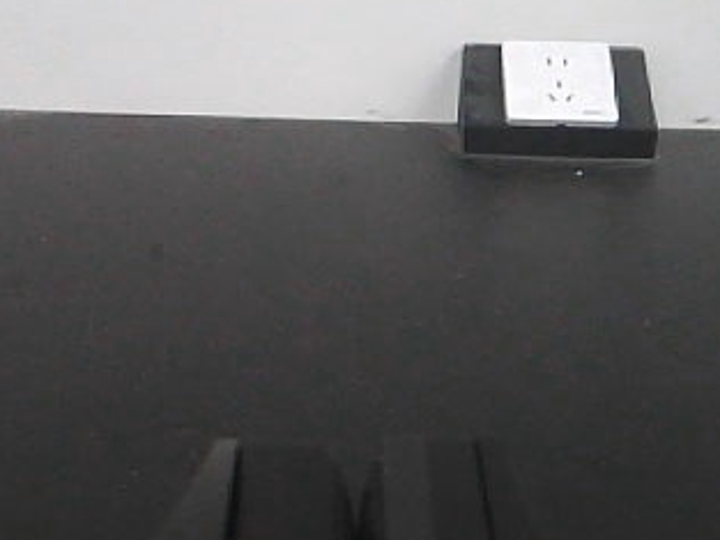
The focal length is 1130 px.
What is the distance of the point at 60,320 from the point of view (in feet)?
1.875

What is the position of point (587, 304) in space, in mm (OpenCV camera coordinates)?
(122, 18, 603)

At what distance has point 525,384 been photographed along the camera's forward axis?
1.711ft

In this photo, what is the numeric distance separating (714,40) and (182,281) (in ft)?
1.626

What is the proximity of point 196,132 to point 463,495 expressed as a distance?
2.632 ft

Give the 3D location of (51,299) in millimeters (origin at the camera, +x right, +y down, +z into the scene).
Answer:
(-161, 15, 595)

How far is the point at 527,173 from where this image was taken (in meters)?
0.804

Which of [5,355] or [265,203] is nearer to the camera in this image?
[5,355]

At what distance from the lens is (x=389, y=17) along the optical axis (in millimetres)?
887

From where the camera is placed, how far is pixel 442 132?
897 millimetres

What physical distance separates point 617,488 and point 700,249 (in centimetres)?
27.2

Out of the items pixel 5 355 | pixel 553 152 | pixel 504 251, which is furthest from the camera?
pixel 553 152

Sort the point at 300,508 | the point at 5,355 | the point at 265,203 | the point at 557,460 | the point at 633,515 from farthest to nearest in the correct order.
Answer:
the point at 265,203 → the point at 5,355 → the point at 557,460 → the point at 633,515 → the point at 300,508

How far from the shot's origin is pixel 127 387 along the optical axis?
1.676 feet

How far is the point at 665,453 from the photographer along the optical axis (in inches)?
18.60

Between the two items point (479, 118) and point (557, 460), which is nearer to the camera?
point (557, 460)

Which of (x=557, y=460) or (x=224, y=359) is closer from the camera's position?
(x=557, y=460)

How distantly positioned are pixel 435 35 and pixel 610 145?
0.167 meters

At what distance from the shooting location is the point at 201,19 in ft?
2.930

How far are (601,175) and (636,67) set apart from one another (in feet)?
0.388

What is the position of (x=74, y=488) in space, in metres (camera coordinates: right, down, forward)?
(-0.109, 0.084, 0.440)

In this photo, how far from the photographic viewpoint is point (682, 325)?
585mm

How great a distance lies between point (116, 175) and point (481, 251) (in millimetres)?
270
